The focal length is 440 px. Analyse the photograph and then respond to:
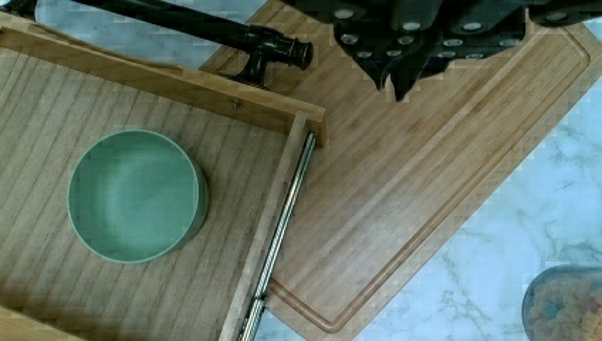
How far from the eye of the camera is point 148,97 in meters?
0.439

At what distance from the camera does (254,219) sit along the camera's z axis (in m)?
0.409

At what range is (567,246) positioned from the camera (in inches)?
15.73

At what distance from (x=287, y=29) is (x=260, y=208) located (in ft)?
0.616

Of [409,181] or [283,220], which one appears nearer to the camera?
[283,220]

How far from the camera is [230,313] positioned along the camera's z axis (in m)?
0.323

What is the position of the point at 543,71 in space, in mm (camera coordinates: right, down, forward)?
(230, -92, 430)

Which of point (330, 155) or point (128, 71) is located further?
point (330, 155)

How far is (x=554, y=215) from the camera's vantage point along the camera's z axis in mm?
405

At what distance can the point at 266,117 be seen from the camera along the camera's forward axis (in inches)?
14.74

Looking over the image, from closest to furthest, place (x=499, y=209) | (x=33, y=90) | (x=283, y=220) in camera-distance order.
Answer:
1. (x=283, y=220)
2. (x=499, y=209)
3. (x=33, y=90)

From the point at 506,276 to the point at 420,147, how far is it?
0.458ft

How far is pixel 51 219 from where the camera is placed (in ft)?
1.405

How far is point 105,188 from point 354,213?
233mm

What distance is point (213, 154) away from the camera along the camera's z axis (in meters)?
0.422

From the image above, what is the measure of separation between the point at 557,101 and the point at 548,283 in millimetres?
173

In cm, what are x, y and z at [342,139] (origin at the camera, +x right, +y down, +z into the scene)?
(3.4, -2.5, 42.9)

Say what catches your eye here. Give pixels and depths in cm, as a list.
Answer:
- handle (213, 27): 38.0 cm
- green bowl (135, 195): 41.4 cm
- bamboo drawer (43, 107): 44.8 cm
- chopping board (398, 198): 41.6 cm
